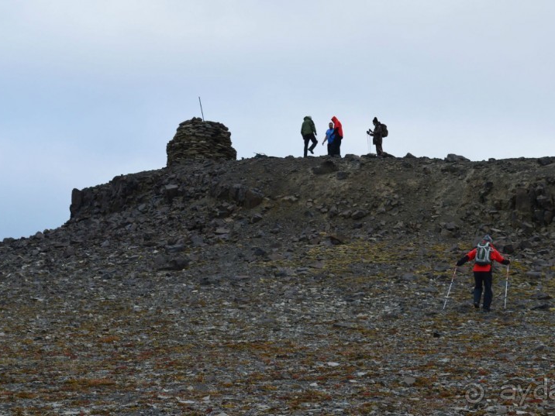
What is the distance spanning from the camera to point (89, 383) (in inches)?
535

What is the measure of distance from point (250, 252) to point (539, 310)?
12576mm

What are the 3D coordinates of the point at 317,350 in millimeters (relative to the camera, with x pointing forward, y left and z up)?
(16361, -885, -3161)

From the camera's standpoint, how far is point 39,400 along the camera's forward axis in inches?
486

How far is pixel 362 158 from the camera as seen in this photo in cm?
3755

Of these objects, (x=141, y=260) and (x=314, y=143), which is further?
(x=314, y=143)

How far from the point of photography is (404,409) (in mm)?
11183

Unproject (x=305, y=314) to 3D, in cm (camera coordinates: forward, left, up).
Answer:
(2104, -81, -305)

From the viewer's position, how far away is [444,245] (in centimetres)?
2984

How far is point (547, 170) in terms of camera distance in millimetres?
32772

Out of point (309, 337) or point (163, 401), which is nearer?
point (163, 401)

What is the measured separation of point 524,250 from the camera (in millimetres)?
28646

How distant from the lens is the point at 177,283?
87.2 ft

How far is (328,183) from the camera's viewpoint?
35.5 meters

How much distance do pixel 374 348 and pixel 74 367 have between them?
645cm

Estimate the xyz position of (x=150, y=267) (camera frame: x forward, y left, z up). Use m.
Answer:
(29.24, 5.00, -2.35)

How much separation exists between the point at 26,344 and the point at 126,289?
7950mm

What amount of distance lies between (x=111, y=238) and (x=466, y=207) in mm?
16465

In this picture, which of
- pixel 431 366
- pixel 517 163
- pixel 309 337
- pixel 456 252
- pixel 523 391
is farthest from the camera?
pixel 517 163

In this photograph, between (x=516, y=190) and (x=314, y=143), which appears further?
(x=314, y=143)

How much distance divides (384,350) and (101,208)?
29280mm

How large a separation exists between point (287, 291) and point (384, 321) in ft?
16.4

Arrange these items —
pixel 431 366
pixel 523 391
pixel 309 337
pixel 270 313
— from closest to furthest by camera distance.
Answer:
pixel 523 391
pixel 431 366
pixel 309 337
pixel 270 313
